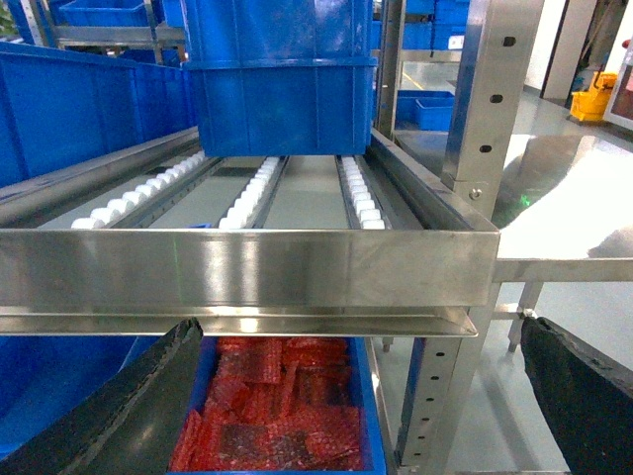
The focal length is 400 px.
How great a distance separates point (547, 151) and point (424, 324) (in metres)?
0.802

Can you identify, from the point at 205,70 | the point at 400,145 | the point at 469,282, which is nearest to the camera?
the point at 469,282

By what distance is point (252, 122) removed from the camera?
0.730 metres

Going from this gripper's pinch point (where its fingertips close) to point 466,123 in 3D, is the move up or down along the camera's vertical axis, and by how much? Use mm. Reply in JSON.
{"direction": "up", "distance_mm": 143}

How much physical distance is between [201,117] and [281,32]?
0.674 ft

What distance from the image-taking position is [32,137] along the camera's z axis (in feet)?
1.608

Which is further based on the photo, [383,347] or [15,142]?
[383,347]

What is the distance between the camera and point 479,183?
1.364 feet

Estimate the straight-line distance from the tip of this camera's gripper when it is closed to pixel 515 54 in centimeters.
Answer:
35.3

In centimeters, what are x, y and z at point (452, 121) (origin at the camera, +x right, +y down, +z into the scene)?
(13.8, -13.4, 42.5)

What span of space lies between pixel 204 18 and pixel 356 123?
12.27 inches

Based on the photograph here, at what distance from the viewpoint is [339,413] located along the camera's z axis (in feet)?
2.332

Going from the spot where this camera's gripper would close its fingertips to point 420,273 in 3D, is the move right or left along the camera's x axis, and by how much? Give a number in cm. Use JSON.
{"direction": "right", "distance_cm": 6.7}

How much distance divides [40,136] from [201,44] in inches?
12.36

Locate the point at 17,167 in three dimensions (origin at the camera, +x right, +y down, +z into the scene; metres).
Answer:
(-0.361, -0.093, 0.468)

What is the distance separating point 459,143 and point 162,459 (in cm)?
39.5

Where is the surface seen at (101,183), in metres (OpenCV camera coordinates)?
(-0.310, -0.087, 0.553)

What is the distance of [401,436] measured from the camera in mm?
664

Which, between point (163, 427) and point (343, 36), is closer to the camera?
point (163, 427)

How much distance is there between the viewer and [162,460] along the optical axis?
82 millimetres

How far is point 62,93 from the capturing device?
544mm

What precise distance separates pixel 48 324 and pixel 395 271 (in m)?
0.293

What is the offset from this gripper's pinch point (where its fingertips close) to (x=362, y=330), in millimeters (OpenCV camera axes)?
(24, 48, 233)

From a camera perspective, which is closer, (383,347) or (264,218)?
(264,218)

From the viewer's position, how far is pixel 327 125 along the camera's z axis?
72.8 centimetres

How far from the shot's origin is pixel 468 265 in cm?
31.0

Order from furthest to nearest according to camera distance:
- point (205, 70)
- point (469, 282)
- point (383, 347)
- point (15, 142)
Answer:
point (383, 347) → point (205, 70) → point (15, 142) → point (469, 282)
